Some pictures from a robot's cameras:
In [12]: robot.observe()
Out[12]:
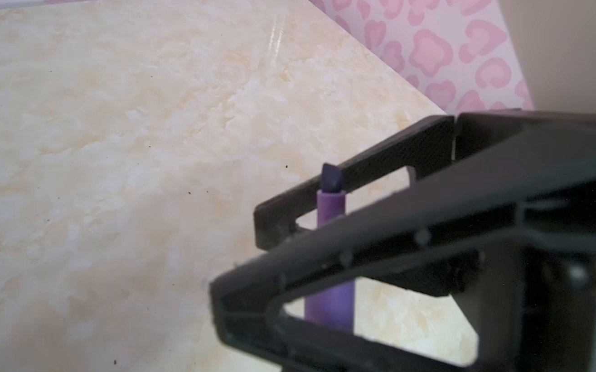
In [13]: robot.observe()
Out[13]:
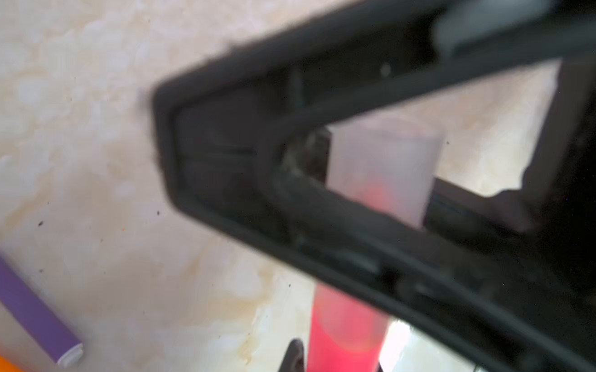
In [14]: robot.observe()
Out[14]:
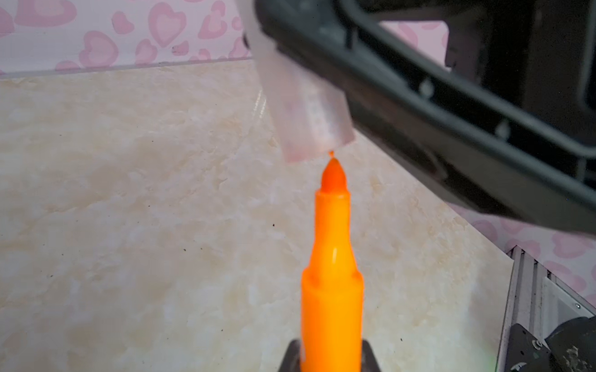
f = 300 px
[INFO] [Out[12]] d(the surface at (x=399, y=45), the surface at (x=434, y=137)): 613 mm
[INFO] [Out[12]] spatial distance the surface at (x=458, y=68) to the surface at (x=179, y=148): 528 mm
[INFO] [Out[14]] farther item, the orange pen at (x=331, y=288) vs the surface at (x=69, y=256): the surface at (x=69, y=256)
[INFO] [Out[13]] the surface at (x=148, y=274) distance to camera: 248 mm
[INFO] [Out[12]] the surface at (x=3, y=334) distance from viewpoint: 231 mm
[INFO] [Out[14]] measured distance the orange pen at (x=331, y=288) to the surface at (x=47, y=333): 306 mm
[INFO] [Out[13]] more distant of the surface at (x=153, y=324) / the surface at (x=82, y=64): the surface at (x=82, y=64)
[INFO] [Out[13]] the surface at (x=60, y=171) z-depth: 268 mm
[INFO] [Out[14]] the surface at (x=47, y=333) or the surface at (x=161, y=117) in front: the surface at (x=47, y=333)
